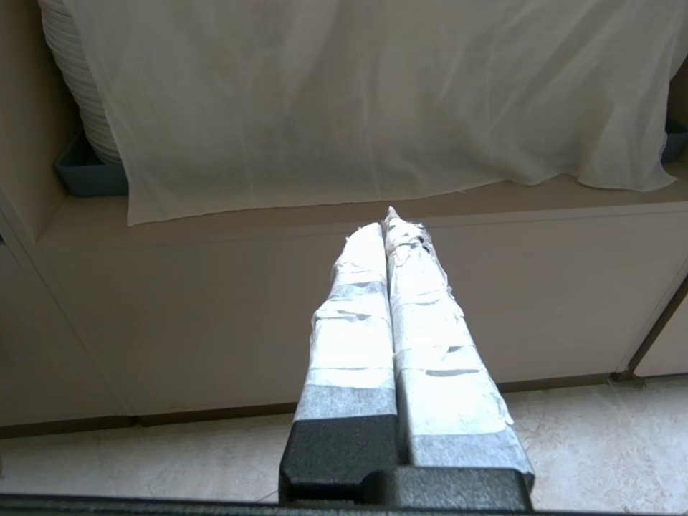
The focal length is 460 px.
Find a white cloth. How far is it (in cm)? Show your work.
Pixel: (289, 102)
Opposite edges: (106, 112), (665, 112)
Size in pixels = 665 − 106 = 559 px
True size ≈ 64.5 cm
Depth = focal length × true size ÷ size in pixels = 460 × 64.5 ÷ 559 = 53.1 cm
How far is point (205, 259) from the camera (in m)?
0.55
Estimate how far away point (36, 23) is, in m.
0.53
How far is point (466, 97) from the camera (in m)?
0.54
